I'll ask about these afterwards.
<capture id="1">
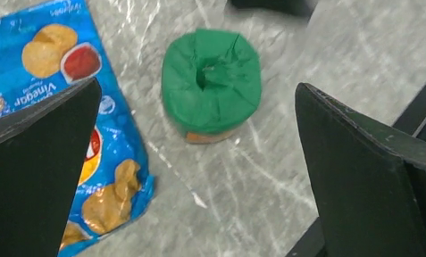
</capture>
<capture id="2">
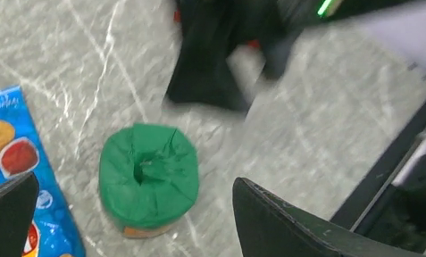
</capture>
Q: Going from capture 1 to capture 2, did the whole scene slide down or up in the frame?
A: Down
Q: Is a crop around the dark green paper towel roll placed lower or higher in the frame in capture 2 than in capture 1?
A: Lower
